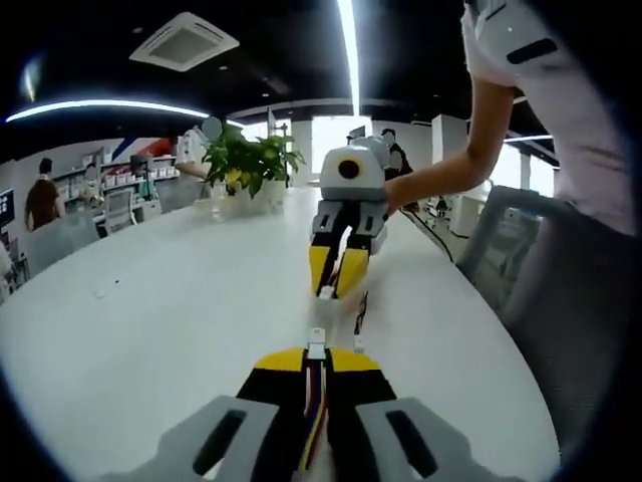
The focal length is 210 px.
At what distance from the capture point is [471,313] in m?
0.197

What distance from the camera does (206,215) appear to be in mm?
814

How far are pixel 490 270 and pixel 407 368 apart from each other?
0.717ft

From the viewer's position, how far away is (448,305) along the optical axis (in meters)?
0.220

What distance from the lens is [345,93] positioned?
3779 mm

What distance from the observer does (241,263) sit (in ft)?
1.139

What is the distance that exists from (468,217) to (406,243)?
3538mm

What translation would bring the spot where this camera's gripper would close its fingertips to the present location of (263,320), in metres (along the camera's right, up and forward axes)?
(-0.057, -0.025, 0.086)

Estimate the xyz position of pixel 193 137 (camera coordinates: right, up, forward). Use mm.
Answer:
(-929, 826, 1189)

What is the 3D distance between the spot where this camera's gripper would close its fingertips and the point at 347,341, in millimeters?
73

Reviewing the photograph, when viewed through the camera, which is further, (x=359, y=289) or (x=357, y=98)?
(x=357, y=98)

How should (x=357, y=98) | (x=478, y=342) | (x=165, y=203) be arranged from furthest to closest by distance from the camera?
(x=357, y=98), (x=165, y=203), (x=478, y=342)

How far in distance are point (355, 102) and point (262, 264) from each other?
16.634ft

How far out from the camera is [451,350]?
0.502ft

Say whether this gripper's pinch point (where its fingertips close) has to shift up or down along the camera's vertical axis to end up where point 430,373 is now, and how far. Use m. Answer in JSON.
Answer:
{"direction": "down", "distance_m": 0.051}

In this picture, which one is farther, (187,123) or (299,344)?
(187,123)

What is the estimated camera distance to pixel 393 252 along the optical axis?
38.9 centimetres

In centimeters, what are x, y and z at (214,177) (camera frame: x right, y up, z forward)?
(-39.4, 27.1, 69.0)

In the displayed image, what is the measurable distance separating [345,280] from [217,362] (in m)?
0.134

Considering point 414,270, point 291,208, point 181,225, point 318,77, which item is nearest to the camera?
point 414,270

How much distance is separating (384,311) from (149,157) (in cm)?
472.0

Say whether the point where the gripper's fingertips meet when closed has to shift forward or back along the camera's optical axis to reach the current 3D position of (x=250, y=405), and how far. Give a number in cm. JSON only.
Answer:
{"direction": "back", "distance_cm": 7.2}

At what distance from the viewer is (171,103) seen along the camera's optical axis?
296.2 centimetres

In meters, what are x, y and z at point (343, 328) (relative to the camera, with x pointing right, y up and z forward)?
(0.024, -0.078, 0.199)

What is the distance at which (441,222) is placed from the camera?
157.49 inches

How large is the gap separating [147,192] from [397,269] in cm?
427.8

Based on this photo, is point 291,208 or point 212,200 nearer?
point 212,200
